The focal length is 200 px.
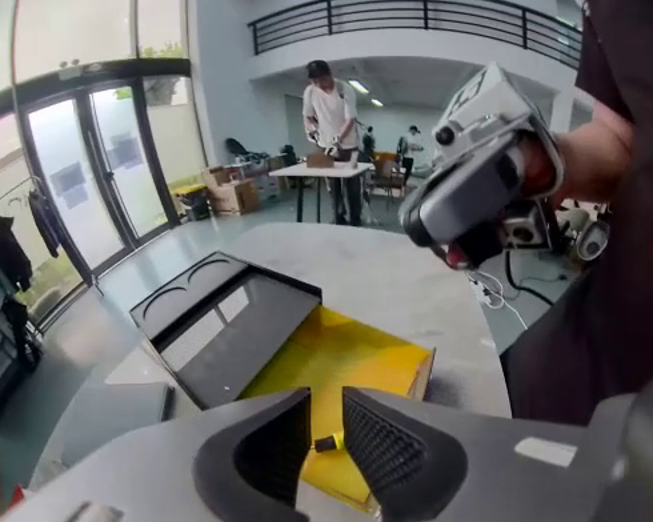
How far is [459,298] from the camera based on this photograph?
0.361m

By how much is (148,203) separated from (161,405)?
11.823 feet

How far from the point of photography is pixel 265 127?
13.155 ft

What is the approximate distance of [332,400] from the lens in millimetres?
215

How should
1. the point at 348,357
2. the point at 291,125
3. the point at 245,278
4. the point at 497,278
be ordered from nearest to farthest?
the point at 348,357, the point at 245,278, the point at 497,278, the point at 291,125

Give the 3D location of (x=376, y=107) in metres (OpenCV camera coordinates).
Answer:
(1.481, -4.682, 5.326)

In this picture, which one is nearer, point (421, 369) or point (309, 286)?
point (421, 369)

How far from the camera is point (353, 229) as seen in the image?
0.629 metres

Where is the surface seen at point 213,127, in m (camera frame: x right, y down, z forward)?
(-1.910, -2.374, 2.943)

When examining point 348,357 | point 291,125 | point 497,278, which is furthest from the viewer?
point 291,125

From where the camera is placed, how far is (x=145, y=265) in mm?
2024

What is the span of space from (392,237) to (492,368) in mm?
424

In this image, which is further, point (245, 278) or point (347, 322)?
point (245, 278)

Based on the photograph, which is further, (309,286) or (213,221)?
(213,221)

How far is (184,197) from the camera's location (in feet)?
9.329

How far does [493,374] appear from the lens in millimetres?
221

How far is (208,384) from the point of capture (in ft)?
0.561

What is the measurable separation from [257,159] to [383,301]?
3.786 m

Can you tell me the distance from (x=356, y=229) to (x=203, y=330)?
1.671 feet

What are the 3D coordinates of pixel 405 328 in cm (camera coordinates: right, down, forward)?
(13.4, 11.0, 31.0)

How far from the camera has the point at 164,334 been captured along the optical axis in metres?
0.214

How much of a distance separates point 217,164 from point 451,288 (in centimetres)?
402.6

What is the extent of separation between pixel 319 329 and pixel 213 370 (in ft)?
0.531
